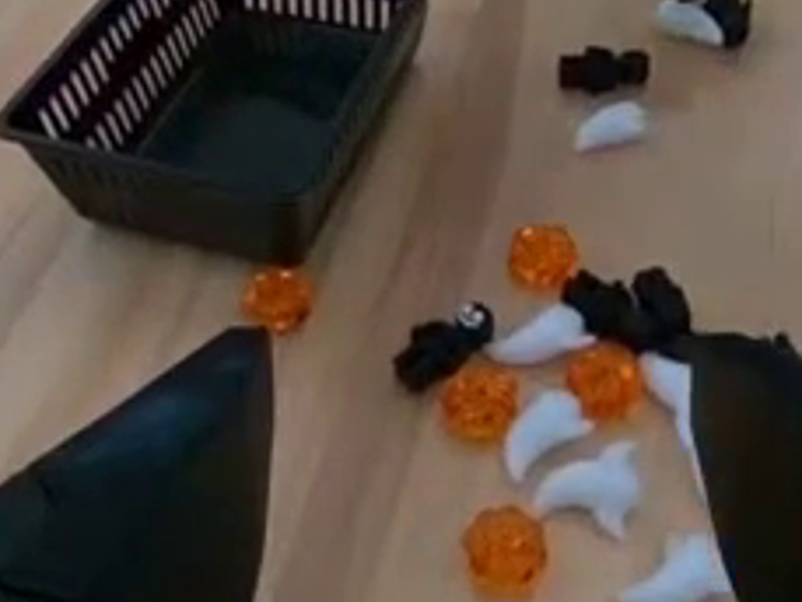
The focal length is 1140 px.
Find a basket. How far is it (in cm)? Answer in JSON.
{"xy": [194, 117], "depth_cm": 45.0}
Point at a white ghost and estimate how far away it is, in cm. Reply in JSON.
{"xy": [590, 484], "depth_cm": 31.8}
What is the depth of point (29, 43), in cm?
49.6
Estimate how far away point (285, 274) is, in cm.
37.9
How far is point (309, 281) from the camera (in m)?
0.387
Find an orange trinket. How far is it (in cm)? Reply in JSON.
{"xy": [506, 540], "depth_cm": 30.9}
